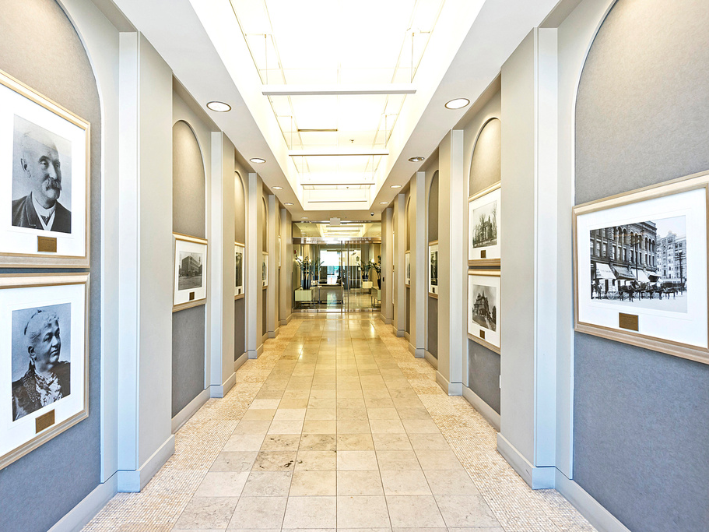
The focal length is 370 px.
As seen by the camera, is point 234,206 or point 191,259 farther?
point 234,206

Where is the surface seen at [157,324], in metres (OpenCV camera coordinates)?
(-1.65, 0.49, 3.13)

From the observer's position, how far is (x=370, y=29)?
390 cm

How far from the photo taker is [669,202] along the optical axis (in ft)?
6.08

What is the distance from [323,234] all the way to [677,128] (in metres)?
20.5

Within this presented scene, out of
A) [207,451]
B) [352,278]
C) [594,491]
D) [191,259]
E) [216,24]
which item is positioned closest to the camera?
[594,491]

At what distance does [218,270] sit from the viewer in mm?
5033

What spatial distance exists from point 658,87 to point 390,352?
21.4 feet

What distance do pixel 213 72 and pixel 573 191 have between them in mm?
3140

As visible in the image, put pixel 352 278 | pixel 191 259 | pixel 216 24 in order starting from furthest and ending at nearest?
pixel 352 278
pixel 191 259
pixel 216 24

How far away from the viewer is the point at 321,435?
12.7 feet

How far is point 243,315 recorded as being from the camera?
6.84m

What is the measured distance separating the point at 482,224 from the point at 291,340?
6.14m

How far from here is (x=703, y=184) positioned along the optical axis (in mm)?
1685

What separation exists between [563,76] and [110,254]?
3.58 metres

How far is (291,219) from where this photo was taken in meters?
12.6

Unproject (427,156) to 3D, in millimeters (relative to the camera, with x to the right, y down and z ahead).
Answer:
(1173, -1747, 5981)

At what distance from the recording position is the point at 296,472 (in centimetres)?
315

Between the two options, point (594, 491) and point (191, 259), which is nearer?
point (594, 491)

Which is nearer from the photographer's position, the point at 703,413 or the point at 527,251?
the point at 703,413

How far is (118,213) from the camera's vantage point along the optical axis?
111 inches

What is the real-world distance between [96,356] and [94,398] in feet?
0.95

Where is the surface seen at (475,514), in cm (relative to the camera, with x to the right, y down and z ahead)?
(84, 173, 259)
